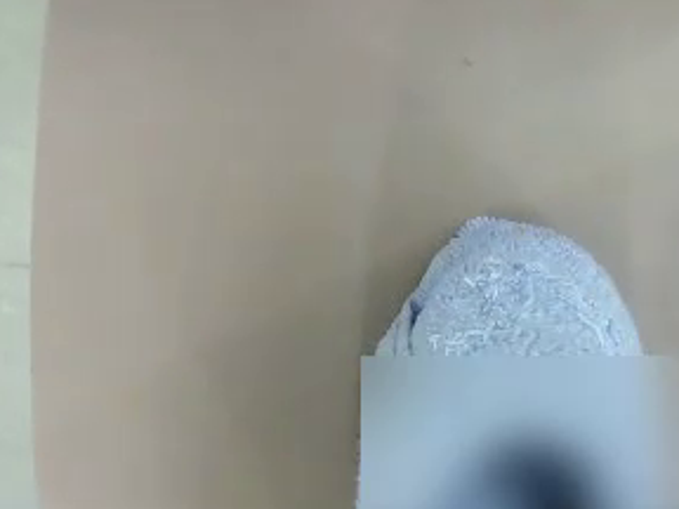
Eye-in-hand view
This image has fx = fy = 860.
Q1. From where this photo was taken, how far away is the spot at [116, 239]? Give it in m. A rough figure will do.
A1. 0.29 m

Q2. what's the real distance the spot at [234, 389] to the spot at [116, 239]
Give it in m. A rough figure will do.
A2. 0.07 m

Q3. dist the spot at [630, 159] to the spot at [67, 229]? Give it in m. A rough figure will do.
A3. 0.20 m

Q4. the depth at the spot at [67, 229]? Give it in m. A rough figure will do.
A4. 0.29 m

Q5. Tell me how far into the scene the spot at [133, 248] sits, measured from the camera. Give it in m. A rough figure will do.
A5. 0.29 m

